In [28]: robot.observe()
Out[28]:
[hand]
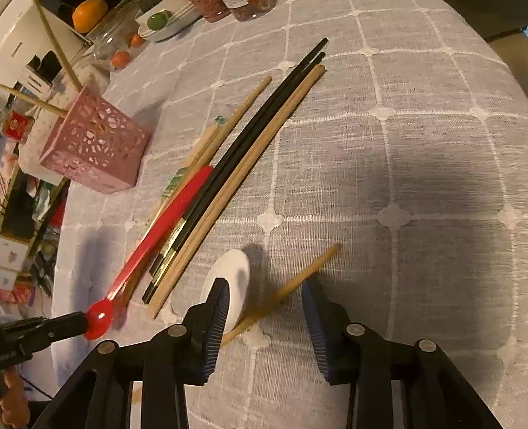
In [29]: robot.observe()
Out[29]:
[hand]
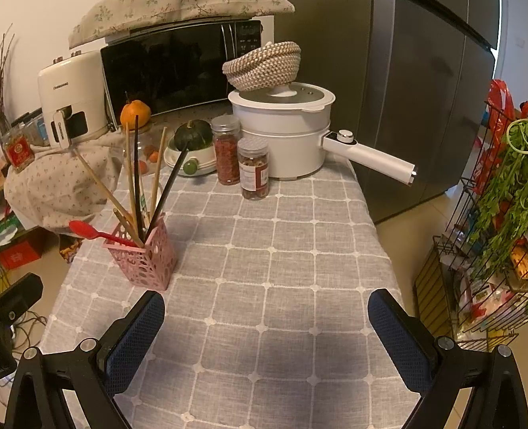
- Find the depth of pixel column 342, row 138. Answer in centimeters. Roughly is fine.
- Maybe 46cm.
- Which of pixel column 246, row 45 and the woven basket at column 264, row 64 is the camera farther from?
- Pixel column 246, row 45, I'd say.
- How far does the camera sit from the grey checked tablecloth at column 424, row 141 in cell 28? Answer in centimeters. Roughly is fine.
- It's 12cm away.
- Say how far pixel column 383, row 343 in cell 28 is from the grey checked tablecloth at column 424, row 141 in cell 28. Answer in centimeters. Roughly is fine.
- approx 11cm
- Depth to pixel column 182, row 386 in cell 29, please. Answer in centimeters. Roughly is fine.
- Depth: 24cm.
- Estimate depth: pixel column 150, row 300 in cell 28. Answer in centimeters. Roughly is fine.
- 16cm.
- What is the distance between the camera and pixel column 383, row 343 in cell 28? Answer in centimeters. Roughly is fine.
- That's 7cm.
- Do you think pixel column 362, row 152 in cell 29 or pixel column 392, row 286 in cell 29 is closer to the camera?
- Should be pixel column 392, row 286 in cell 29.
